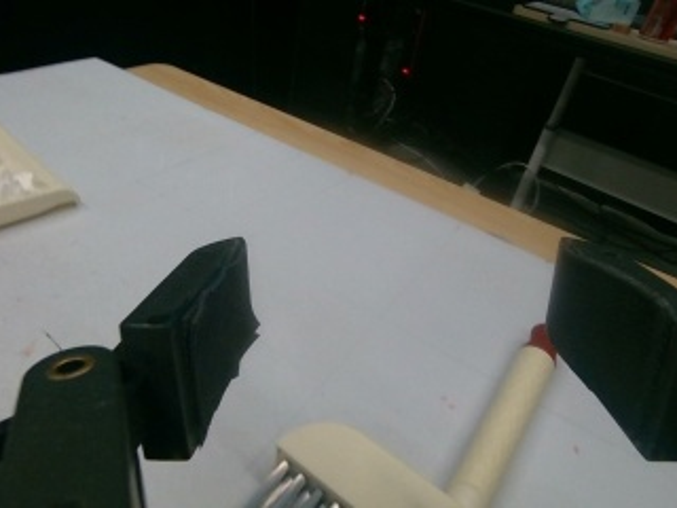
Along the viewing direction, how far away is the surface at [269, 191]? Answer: around 41.0 cm
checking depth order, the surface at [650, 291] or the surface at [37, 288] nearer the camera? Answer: the surface at [650, 291]
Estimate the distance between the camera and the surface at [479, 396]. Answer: around 26.5 cm
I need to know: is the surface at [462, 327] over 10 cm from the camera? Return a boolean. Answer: true
